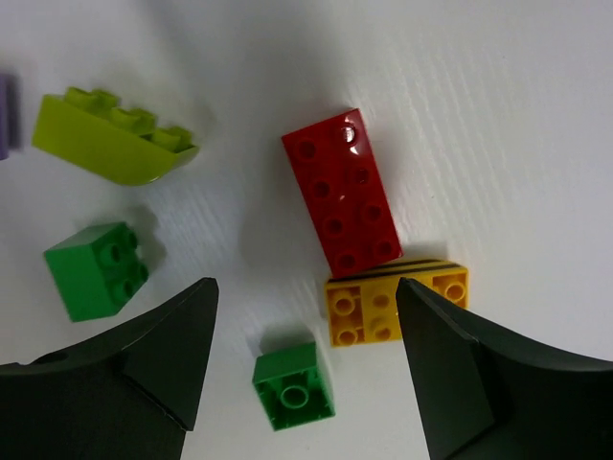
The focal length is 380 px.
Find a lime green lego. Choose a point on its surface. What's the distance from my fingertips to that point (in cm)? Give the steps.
Where the fingertips would meet: at (306, 289), depth ≈ 14.9 cm
Lime green lego: at (111, 141), depth ≈ 13.0 cm
Ahead = object depth − fingertip depth = 13.0 − 14.9 = -1.9 cm
Right of the fingertips ≈ -6.7 cm
Down from the fingertips ≈ -5.4 cm
Total distance = √(ahead² + right² + down²) = √((-1.9)² + (-6.7)² + (-5.4)²) = 8.8 cm
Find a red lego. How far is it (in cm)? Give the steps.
Location: (329, 152)
Edges: (319, 123), (372, 265)
Size in the image = √((372 − 319)² + (265 − 123)²) = 152 px
Physical size ≈ 6.2 cm
Distance from the camera = focal length × physical size / size in the image = 380 × 6.2 / 152 = 15.5 cm
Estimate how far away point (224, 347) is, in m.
0.191
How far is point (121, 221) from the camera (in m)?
0.170
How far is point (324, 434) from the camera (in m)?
0.211
